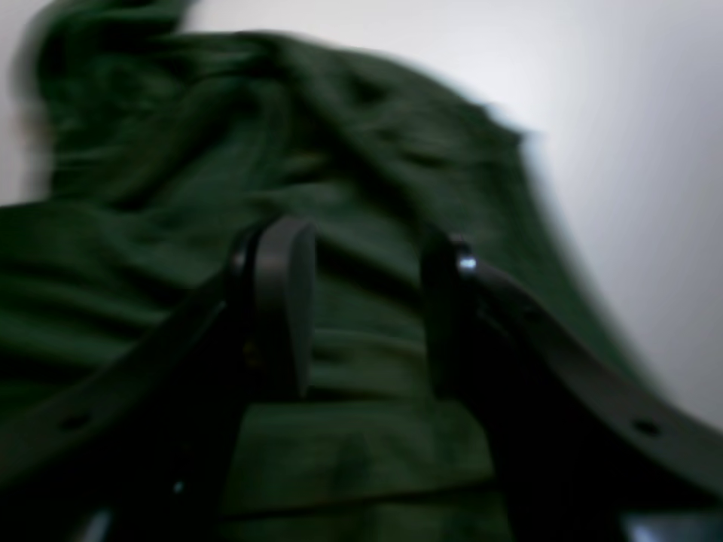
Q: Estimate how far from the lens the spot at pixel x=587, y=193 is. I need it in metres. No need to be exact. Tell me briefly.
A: The spot at pixel x=587, y=193 appears at a camera distance of 0.23 metres.
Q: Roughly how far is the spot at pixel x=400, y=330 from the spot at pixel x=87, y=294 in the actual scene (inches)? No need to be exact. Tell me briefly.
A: From the spot at pixel x=400, y=330 to the spot at pixel x=87, y=294 it is 6 inches.
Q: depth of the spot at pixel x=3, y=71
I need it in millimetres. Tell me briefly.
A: Looking through the camera, the spot at pixel x=3, y=71 is about 235 millimetres away.
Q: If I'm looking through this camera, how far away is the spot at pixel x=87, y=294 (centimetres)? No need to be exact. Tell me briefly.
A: The distance from the camera to the spot at pixel x=87, y=294 is 20 centimetres.
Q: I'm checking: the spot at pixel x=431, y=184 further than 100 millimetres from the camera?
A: Yes
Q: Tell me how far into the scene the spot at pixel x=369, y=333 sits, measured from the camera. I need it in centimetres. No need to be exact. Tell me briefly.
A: The range from the camera to the spot at pixel x=369, y=333 is 20 centimetres.
